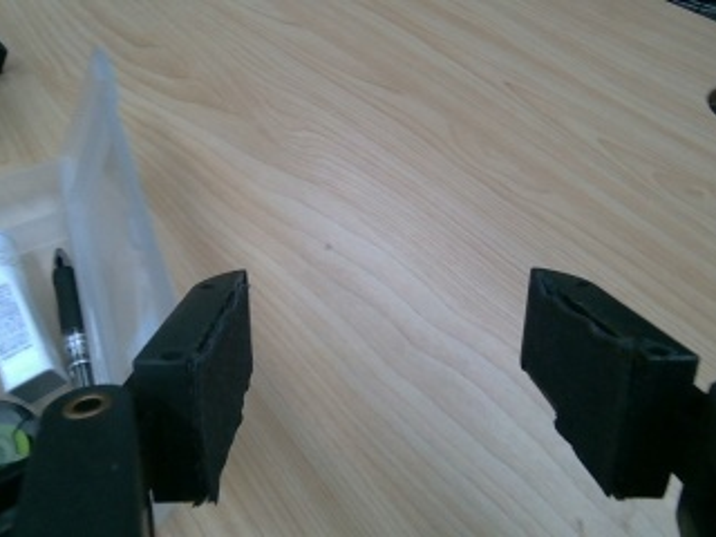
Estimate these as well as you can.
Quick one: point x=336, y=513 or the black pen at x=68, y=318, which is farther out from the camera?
black pen at x=68, y=318
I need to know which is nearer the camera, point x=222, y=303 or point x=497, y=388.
point x=222, y=303
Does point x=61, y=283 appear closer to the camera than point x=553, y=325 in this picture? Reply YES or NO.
NO
